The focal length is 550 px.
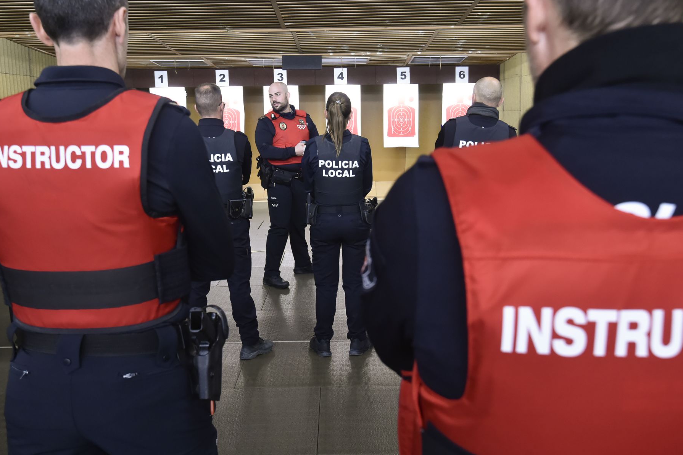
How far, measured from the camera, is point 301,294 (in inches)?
168

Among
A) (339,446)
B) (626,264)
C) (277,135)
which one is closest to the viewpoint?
(626,264)

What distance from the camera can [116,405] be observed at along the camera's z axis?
107cm

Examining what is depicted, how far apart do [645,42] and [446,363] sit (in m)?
0.42

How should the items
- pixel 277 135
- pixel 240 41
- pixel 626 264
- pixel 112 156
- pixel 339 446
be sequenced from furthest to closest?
1. pixel 240 41
2. pixel 277 135
3. pixel 339 446
4. pixel 112 156
5. pixel 626 264

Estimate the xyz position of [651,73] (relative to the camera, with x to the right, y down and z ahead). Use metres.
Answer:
(0.34, -0.17, 0.62)

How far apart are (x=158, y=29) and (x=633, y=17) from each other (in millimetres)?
5337

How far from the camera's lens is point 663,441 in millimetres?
630

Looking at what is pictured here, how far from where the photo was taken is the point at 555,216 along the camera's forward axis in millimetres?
605

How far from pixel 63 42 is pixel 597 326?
1099 millimetres

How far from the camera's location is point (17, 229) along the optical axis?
1117 mm

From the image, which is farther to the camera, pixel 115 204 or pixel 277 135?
pixel 277 135

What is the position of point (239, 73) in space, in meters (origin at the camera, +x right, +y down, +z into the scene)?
(-1.62, -2.45, 8.78)

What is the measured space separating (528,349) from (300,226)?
4.02 meters

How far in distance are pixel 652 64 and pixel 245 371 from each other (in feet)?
8.66

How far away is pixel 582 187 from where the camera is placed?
23.8 inches

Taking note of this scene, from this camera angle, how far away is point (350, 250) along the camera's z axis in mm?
3086

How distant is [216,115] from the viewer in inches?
124

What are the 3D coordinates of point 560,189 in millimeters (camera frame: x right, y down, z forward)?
(240, -42, 608)

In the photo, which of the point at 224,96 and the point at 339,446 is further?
the point at 224,96

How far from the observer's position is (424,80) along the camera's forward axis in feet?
29.4

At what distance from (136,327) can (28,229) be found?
0.29 metres

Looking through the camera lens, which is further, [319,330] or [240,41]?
[240,41]
